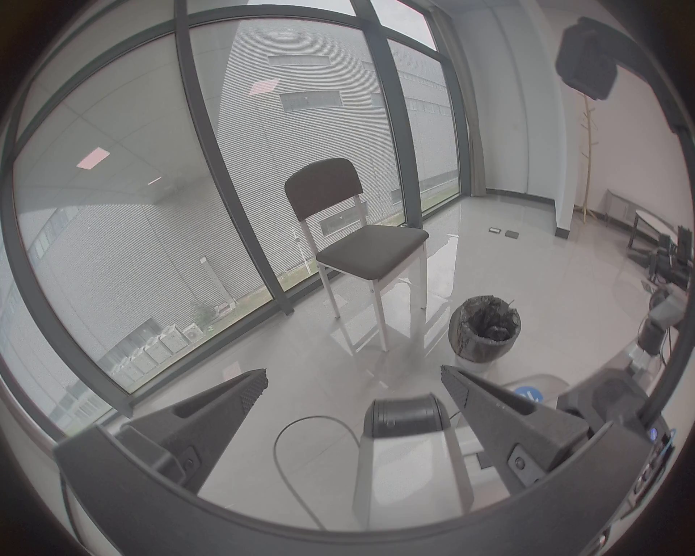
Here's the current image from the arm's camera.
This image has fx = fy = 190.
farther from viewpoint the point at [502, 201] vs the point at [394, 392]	point at [502, 201]
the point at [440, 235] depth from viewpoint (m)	1.6
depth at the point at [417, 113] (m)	1.5
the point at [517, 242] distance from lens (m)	1.2
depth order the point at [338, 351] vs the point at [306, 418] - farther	point at [338, 351]
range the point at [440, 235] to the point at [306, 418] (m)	1.7
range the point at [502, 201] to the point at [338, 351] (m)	2.9
